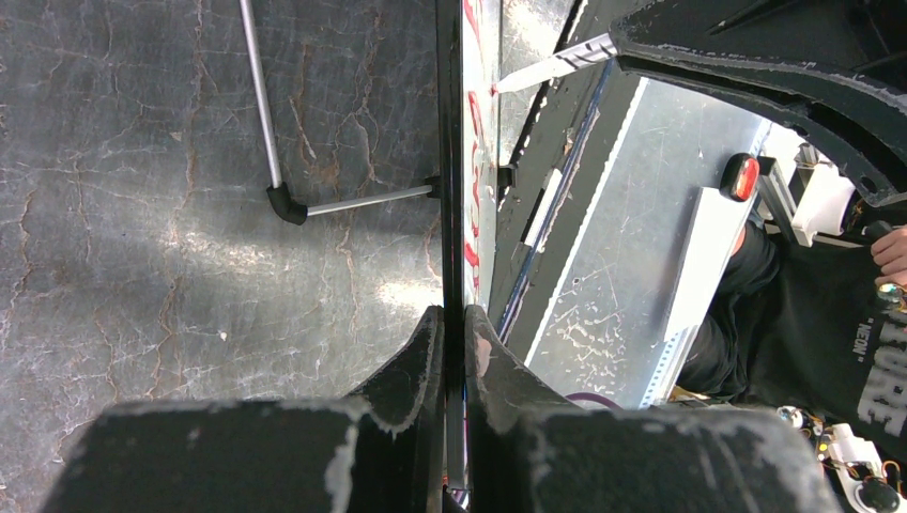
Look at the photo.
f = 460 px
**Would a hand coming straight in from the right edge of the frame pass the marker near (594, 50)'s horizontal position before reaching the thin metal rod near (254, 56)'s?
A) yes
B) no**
A

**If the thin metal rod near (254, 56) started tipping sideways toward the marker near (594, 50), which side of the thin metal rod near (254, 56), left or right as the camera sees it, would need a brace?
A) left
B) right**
B

